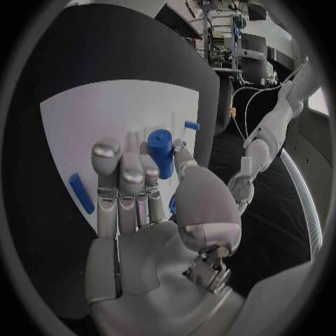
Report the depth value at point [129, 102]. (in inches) 4.7
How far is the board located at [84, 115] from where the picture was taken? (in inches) 3.2
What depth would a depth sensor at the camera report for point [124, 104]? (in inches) 4.6
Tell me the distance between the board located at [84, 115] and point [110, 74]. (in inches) 2.1
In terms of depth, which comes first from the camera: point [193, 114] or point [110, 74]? point [110, 74]
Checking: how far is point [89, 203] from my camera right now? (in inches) 4.1
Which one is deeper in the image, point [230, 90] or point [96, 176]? point [230, 90]
